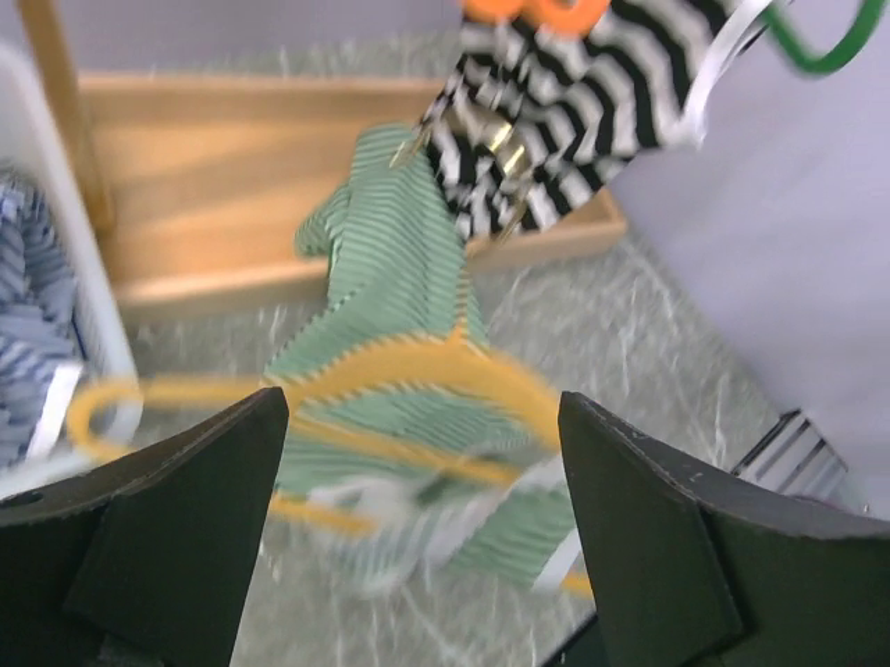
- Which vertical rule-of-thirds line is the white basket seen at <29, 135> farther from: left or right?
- right
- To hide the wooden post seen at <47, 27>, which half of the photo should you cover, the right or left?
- left
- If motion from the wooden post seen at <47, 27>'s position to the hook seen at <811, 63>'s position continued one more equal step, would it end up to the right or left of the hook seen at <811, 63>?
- right
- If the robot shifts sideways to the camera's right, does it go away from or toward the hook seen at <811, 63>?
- toward
